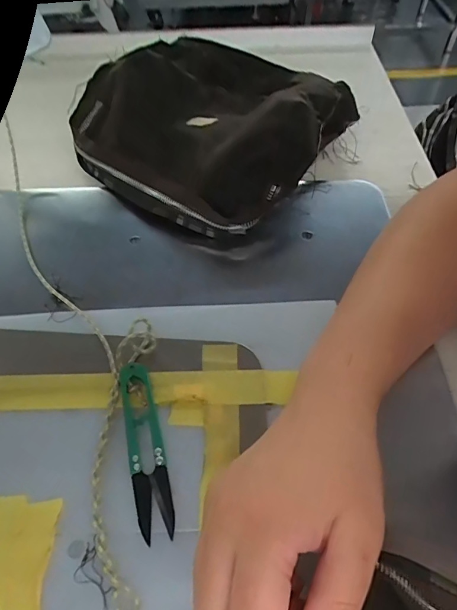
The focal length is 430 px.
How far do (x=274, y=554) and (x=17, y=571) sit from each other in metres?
0.155

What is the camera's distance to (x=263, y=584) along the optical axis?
15.8cm

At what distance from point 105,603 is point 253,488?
11.3cm

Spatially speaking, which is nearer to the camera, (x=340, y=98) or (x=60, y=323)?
(x=60, y=323)

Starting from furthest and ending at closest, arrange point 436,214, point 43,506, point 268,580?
point 436,214, point 43,506, point 268,580

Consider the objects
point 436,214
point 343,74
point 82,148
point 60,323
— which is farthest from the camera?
point 343,74

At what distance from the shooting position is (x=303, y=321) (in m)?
0.319

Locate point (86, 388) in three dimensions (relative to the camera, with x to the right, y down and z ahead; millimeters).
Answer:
(-97, 57, 289)

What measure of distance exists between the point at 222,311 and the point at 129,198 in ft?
0.478

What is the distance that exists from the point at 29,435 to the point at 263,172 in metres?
0.264

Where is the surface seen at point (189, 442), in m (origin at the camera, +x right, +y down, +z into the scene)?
(-0.024, 0.086, 0.267)

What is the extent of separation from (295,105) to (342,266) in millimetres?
137

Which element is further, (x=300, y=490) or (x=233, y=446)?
(x=233, y=446)

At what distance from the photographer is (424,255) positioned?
0.271 meters

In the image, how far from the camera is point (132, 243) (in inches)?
14.54

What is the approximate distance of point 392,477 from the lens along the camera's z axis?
1.360 feet

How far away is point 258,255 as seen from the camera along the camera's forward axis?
372mm

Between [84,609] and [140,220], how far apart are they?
0.937 feet

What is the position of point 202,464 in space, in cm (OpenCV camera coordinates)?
(-1.6, 9.7, 26.0)

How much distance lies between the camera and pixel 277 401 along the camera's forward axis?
0.925 feet

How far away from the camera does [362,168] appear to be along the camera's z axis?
17.64 inches

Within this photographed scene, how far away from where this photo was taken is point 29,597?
0.224 meters

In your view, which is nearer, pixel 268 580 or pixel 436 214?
pixel 268 580
